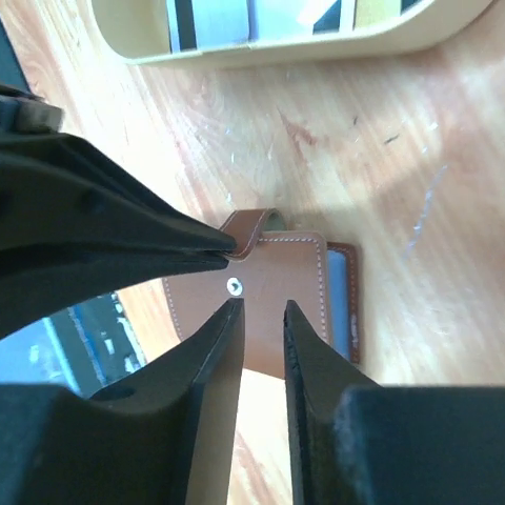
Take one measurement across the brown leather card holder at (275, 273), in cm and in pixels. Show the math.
Physical span ≈ 7.9 cm
Edges: (259, 209), (263, 372)
Span in the image = √((263 - 259)² + (372 - 209)²) = 163 px
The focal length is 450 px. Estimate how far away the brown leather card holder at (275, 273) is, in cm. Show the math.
Depth = focal length × physical span / span in the image = 450 × 7.9 / 163 = 21.8 cm
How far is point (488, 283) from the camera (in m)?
0.171
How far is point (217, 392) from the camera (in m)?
0.086
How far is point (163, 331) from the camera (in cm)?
31.1
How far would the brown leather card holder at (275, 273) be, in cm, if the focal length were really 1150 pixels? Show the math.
Depth = focal length × physical span / span in the image = 1150 × 7.9 / 163 = 55.7 cm
